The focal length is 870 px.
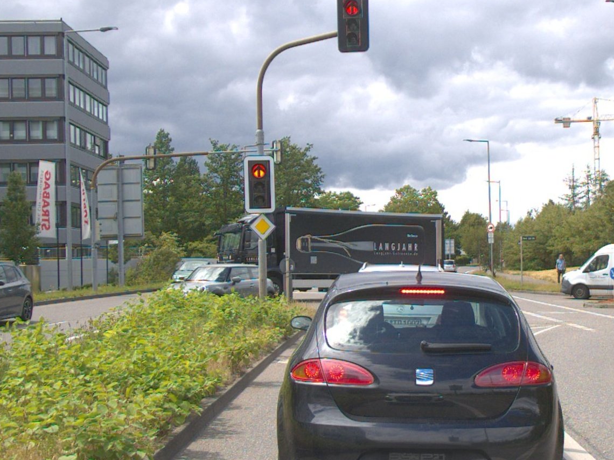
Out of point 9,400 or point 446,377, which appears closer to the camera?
point 446,377

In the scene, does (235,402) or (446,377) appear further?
(235,402)

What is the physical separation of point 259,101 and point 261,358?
7.69 meters

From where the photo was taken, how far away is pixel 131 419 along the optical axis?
5.81 meters

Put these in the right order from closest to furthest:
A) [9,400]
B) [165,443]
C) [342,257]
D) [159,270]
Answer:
[165,443] → [9,400] → [342,257] → [159,270]

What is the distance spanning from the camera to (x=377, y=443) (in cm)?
477

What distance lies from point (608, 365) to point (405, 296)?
9227 mm

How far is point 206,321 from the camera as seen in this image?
14.8 meters

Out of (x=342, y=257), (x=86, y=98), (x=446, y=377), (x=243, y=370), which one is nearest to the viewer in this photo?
(x=446, y=377)

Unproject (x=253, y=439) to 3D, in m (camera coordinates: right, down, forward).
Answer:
(-0.47, 1.75, 7.63)

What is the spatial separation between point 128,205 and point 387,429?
130ft

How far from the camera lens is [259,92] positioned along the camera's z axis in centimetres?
1883

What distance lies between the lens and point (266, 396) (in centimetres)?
995

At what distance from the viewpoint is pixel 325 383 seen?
4831mm

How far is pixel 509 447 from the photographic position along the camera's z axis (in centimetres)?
456

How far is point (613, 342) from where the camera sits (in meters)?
16.9

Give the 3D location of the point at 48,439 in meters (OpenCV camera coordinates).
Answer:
(-1.68, 1.31, 5.83)

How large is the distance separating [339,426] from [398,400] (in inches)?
13.7

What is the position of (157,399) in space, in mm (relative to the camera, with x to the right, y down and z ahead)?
(-1178, 1284, 7007)

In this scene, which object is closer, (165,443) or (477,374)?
(477,374)

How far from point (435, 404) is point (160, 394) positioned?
3.06m

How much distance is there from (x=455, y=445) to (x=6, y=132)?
7563 cm

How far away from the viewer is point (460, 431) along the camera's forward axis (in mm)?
4573
